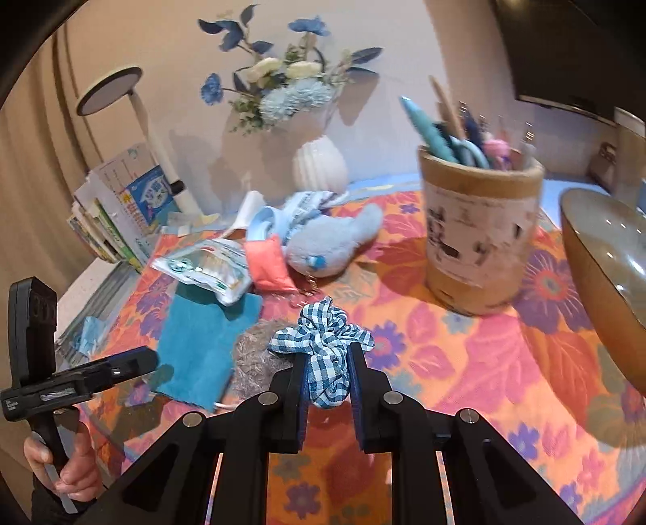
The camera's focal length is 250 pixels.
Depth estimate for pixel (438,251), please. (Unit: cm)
about 17.0 centimeters
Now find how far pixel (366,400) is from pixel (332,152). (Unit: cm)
about 38.0 centimeters
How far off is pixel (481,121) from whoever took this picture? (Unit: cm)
about 13.0 centimeters
